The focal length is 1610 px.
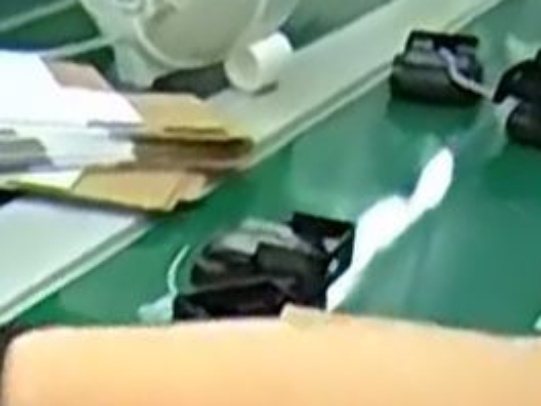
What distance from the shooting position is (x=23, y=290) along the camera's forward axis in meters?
0.927

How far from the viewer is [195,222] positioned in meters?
1.033

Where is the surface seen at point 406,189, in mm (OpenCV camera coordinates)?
(179, -18, 2142)

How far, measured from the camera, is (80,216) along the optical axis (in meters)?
0.970

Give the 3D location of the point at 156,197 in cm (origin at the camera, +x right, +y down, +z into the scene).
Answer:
(-7.5, -0.3, 105.7)

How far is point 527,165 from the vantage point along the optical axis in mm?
1220

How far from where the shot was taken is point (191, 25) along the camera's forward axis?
1.280 metres

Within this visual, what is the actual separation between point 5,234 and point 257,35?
0.397 meters

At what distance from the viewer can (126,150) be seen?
1066 mm

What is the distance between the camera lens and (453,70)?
1363 millimetres

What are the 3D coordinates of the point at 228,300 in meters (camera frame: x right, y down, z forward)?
(-0.021, 0.049, 0.814)

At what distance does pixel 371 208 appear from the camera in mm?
2198

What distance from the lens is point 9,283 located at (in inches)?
36.49
